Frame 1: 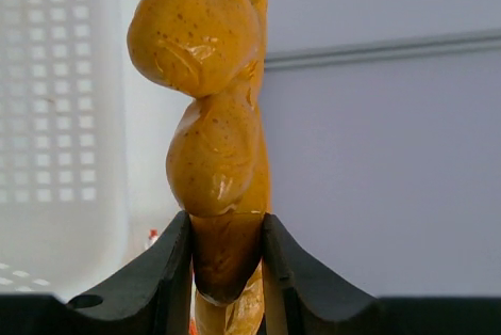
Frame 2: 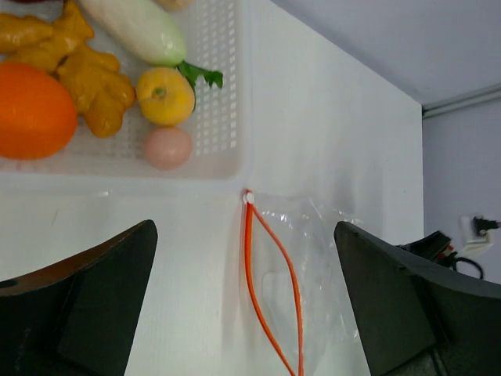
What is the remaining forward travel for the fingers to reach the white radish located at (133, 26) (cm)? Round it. About 24 centimeters.
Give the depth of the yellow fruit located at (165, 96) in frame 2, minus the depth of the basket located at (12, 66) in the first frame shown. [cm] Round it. 7 centimeters.
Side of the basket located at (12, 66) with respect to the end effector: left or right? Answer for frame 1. Left.
